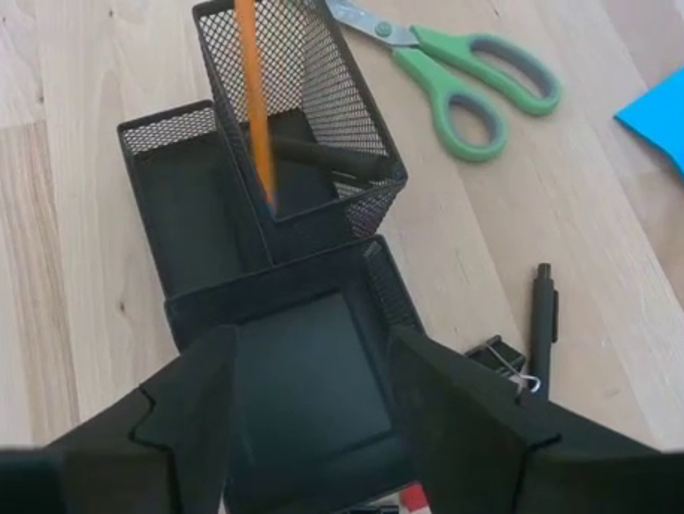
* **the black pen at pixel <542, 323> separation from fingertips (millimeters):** 196
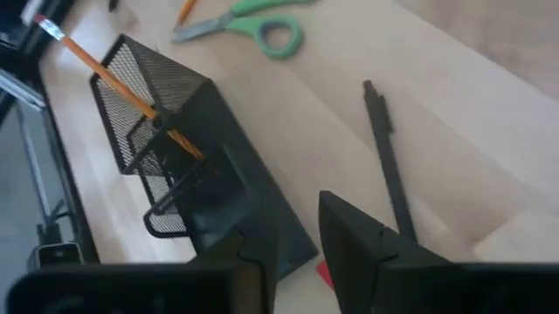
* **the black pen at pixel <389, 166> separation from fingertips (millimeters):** 110
